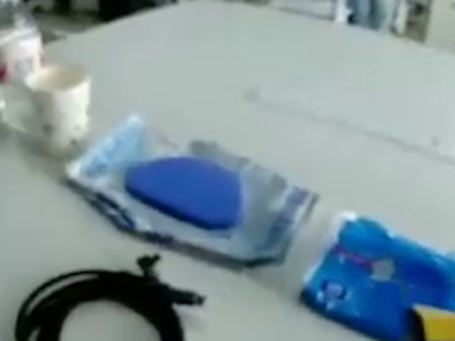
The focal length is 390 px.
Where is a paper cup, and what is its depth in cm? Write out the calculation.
Location: (72, 129)
Opposite edges: (33, 110), (88, 110)
Apparent size = 88 - 33 = 55 px
True size ≈ 5.5 cm
Depth = focal length * true size / apparent size = 390 * 5.5 / 55 = 39.0 cm
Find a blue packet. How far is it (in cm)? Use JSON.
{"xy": [375, 272], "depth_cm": 24.0}
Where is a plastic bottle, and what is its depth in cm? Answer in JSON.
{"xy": [15, 37], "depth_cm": 38.5}
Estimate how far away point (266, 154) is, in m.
0.40
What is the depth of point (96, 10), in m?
4.13
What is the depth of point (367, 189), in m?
0.35
